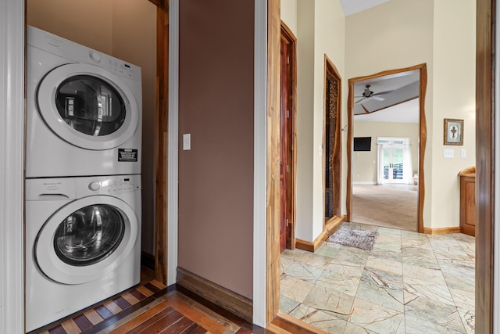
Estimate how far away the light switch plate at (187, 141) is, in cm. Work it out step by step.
Edges: (186, 133), (186, 150)
Actual span ≈ 12.5 cm
Apparent span = 150 - 133 = 17 px
Focal length ≈ 210 px
Depth = focal length * actual span / apparent span = 210 * 12.5 / 17 = 154.4 cm
